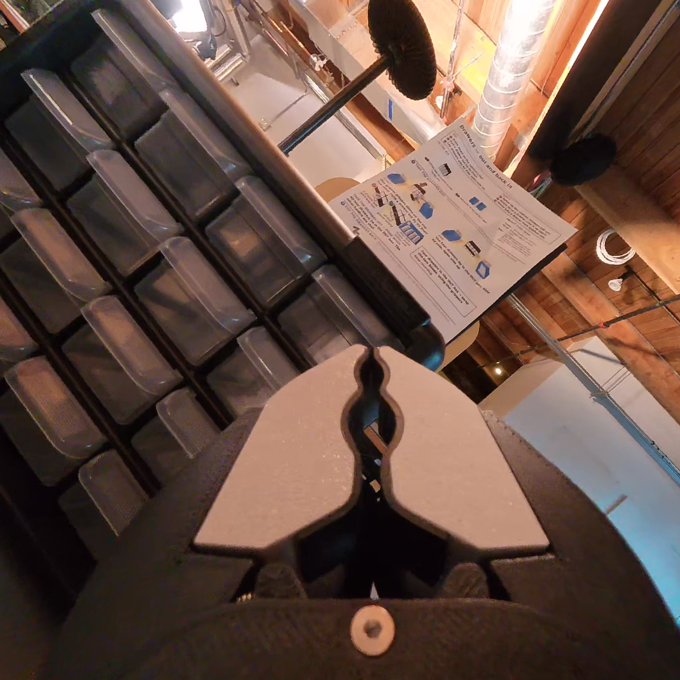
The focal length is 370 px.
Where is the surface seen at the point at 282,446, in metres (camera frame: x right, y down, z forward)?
(-0.012, 0.025, 0.084)

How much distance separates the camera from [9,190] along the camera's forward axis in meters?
0.210

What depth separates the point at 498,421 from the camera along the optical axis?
8.7cm

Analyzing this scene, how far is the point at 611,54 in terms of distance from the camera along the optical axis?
1.801 meters

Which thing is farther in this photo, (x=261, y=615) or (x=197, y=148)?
(x=197, y=148)

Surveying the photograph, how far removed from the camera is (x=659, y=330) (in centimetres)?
351.6

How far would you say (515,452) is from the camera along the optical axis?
78 mm

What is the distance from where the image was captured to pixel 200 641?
0.047 m

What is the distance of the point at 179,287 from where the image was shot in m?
0.197

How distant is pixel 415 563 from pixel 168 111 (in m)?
0.237

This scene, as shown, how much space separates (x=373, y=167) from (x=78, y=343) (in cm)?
553.3

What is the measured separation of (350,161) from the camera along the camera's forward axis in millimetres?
5216

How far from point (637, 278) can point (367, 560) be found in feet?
14.277

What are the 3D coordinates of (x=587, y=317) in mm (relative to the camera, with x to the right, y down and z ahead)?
(2760, -236, 3927)

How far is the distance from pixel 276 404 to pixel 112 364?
13.8 centimetres

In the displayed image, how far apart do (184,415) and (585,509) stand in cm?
16.2

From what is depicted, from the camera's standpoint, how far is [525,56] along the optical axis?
2111mm

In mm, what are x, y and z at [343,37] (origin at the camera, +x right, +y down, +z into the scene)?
(67, -2670, 3614)

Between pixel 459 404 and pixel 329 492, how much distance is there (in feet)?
0.140
